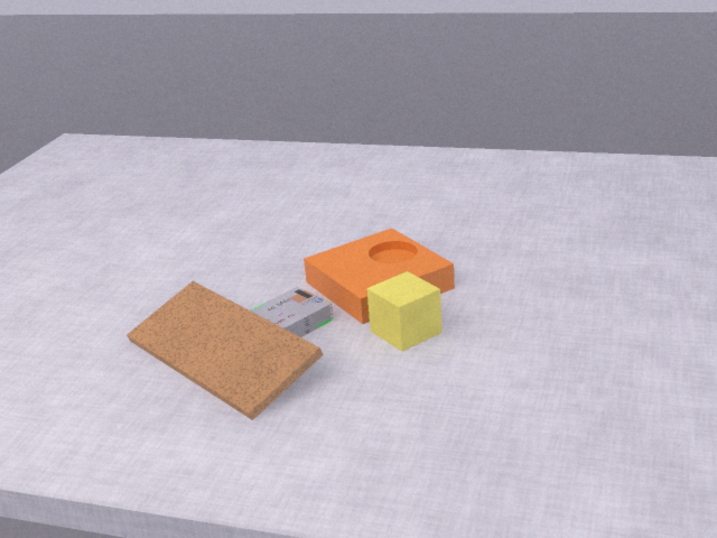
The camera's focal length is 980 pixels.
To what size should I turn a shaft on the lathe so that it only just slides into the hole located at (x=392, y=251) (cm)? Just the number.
4.6

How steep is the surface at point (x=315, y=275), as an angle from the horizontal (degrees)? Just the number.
89

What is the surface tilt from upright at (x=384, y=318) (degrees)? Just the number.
0

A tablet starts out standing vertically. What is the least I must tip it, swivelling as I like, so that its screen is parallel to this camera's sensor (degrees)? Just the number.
28

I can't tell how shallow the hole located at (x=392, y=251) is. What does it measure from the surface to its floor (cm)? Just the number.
0.9

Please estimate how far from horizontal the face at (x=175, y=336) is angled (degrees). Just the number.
17

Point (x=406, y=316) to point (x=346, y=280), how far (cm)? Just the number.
9.2

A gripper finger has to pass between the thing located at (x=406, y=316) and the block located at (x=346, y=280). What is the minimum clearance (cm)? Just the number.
1.2

